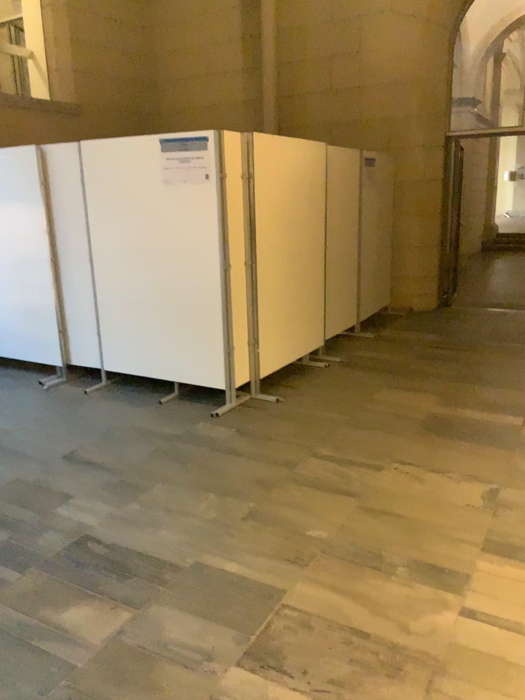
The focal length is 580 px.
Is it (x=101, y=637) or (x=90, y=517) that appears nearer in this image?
(x=101, y=637)

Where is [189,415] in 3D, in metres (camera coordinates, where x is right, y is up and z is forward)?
(-0.51, -0.52, 4.11)

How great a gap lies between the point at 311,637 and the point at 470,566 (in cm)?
77

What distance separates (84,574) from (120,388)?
238 centimetres

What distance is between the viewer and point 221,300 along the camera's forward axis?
4.09 meters

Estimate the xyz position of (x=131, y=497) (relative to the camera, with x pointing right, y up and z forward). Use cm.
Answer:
(-68, -81, 301)

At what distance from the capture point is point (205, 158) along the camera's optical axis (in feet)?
12.8

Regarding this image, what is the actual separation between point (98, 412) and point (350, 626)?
266cm

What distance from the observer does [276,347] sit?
15.4 ft

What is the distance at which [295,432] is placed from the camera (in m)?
3.80

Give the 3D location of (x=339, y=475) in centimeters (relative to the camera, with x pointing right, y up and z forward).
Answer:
(43, -73, 319)

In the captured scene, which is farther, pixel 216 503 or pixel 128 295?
pixel 128 295

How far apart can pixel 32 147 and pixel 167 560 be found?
3.66 m

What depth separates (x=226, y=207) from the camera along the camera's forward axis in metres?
3.99

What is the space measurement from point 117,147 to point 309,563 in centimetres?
321

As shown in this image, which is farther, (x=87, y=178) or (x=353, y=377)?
(x=353, y=377)

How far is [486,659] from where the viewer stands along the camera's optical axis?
6.25ft

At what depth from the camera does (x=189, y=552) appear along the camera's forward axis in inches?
99.4

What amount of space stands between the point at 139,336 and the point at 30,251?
127cm

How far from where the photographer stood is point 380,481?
311 centimetres

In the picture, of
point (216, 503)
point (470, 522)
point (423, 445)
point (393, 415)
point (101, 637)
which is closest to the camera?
point (101, 637)

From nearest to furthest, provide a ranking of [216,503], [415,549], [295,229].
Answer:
[415,549]
[216,503]
[295,229]

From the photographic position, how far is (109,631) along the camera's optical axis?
2.07m
